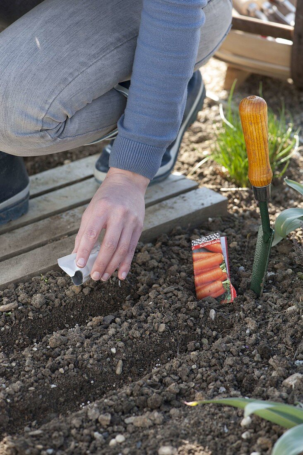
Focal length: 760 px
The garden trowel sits 1077 millimetres from the camera.
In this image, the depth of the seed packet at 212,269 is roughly 1185 millimetres.
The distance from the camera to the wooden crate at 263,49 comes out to 1817 millimetres.
